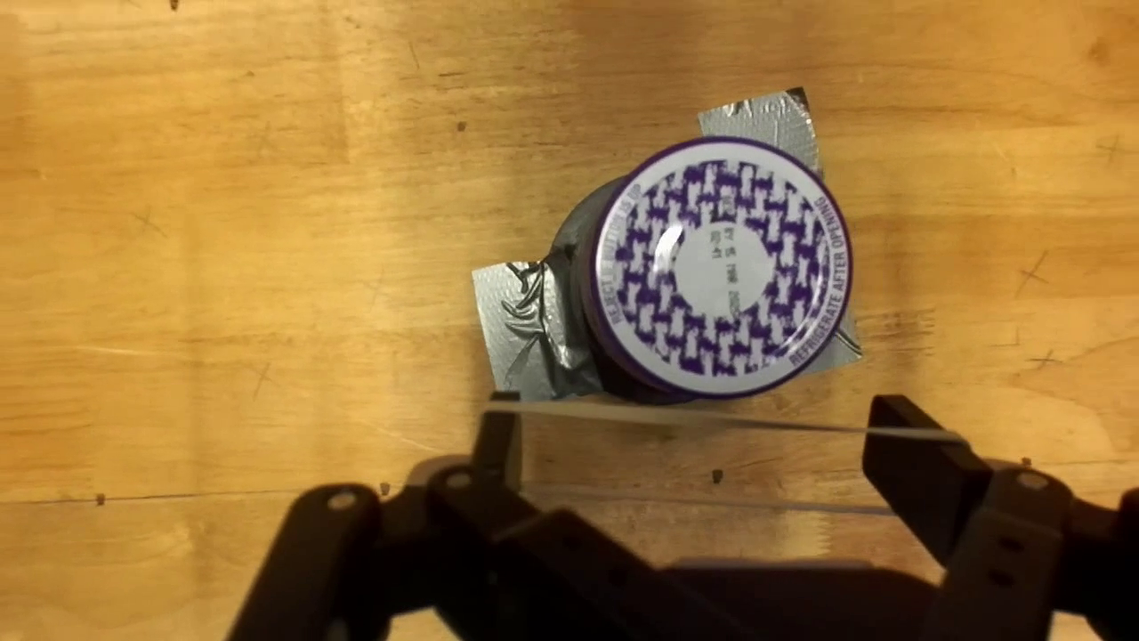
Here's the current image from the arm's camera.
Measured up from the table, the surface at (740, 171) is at 5 inches.
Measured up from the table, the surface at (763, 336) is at 5 inches.
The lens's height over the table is 12 inches.
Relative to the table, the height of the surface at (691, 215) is 5 inches.
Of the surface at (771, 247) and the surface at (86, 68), the surface at (86, 68) is lower.
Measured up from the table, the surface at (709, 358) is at 5 inches.
